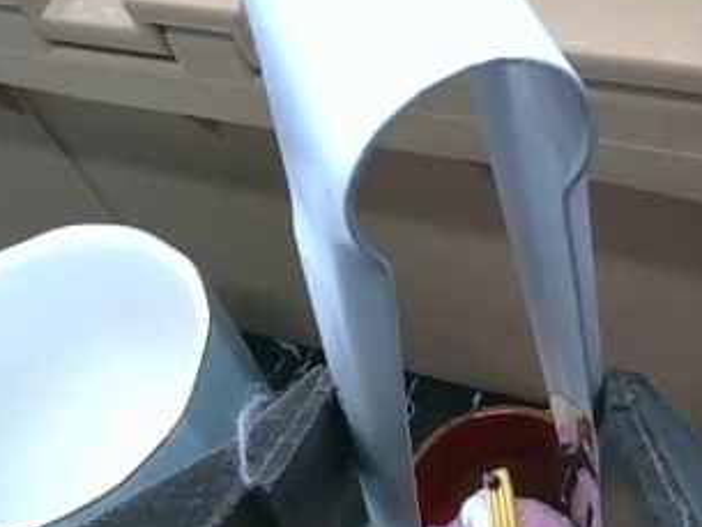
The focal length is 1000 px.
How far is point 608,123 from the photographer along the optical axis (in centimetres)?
15.4

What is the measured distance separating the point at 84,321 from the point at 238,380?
0.133 feet

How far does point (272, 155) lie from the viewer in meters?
0.249

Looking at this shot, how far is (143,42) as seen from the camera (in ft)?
0.639

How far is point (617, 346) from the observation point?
0.252 m

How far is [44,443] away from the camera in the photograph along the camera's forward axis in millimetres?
231

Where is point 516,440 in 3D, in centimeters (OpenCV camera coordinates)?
(5.0, 5.3, 29.5)

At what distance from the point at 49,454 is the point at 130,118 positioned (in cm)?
8.6

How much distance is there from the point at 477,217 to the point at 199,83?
7.0 centimetres

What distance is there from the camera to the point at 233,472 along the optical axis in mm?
104

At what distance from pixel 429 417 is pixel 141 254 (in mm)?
119

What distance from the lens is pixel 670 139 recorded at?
151 mm

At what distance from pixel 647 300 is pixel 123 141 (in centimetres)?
14.3

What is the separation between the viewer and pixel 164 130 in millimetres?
261

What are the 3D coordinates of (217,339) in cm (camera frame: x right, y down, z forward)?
(-2.9, 1.7, 23.3)

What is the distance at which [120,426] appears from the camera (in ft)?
0.738

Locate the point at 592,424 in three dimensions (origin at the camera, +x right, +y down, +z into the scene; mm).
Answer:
(31, 20, 124)
